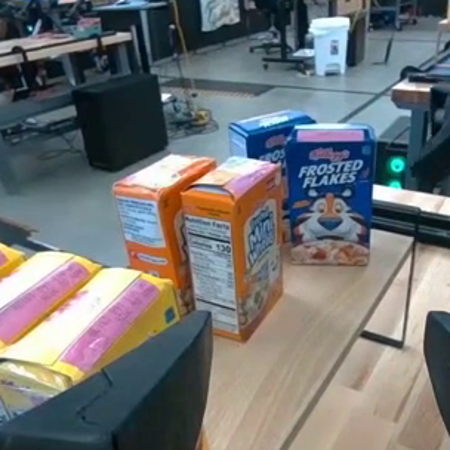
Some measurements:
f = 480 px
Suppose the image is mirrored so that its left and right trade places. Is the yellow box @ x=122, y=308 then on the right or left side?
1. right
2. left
1
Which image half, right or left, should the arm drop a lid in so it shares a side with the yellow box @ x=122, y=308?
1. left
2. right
1
